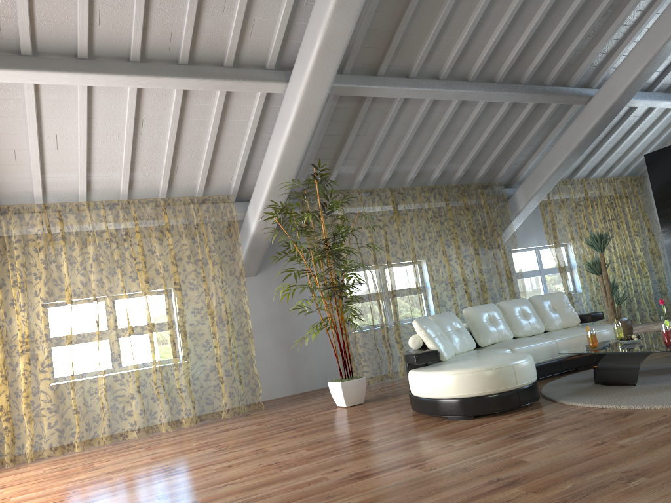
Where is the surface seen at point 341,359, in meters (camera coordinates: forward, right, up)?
(11.52, 0.11, -2.14)

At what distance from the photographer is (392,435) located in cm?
420

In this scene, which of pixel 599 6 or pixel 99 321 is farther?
pixel 99 321

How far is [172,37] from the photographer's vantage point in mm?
5171

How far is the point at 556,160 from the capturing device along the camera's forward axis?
8293 mm

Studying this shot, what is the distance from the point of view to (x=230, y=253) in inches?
506

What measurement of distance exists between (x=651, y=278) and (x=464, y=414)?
13.6 m

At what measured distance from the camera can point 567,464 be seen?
2.87 m

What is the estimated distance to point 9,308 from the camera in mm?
13142

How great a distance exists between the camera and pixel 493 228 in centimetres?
1781

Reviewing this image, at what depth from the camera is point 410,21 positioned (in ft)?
19.5

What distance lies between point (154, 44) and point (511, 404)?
13.9 ft

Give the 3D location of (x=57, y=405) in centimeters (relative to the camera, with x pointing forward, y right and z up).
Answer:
(1207, -578, -319)

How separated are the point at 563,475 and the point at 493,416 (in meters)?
1.60

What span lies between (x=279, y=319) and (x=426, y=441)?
4292mm

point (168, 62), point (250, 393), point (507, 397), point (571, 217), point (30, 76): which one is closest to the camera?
point (507, 397)

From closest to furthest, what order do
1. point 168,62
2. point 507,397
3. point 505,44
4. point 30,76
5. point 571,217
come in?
point 507,397 < point 30,76 < point 168,62 < point 505,44 < point 571,217

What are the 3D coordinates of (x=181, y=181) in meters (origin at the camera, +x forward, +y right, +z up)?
(6.70, -1.78, 0.81)

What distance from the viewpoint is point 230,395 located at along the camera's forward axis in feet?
38.8

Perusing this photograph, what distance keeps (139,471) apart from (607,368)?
12.2 ft

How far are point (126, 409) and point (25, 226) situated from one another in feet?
15.2

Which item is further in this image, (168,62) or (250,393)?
(250,393)

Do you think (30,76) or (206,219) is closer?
(30,76)
